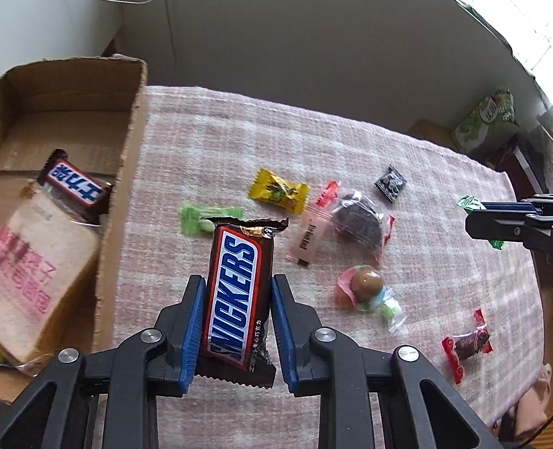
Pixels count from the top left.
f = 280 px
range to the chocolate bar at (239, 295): 4 inches.
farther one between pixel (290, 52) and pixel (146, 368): Pixel (290, 52).
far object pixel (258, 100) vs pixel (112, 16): Pixel (112, 16).
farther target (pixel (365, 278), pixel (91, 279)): Pixel (365, 278).
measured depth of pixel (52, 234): 5 inches.
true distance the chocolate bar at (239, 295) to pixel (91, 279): 4 inches.
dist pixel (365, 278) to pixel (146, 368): 7 inches.
